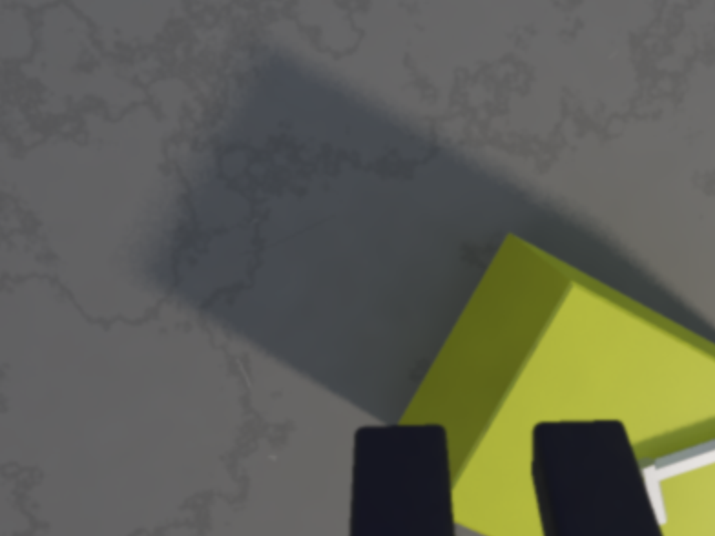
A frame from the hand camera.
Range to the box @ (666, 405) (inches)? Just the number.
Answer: 10.0
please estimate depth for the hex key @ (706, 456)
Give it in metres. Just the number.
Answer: 0.253
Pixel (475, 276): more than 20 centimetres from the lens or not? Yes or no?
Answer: Yes.
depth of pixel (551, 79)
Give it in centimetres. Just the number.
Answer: 28.0
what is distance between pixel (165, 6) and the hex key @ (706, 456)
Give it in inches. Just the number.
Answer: 6.5
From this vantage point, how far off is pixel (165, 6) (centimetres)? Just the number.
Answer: 26.0
